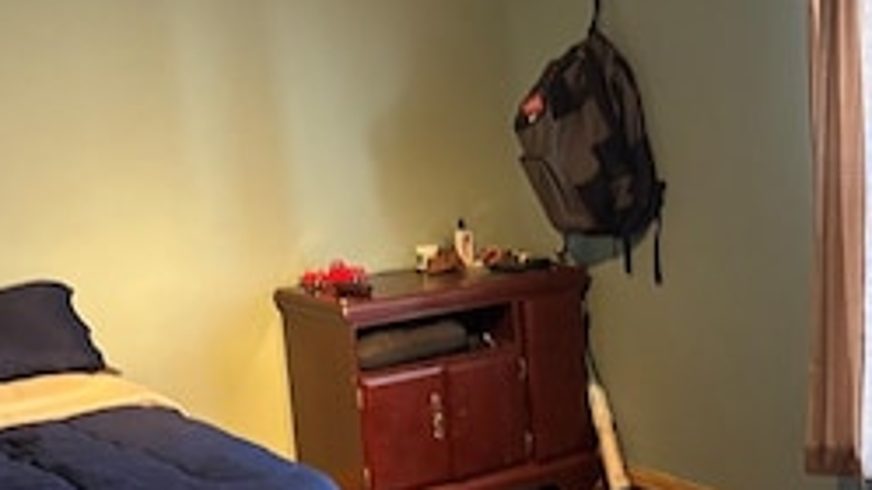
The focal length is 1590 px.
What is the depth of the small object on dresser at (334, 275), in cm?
517.2
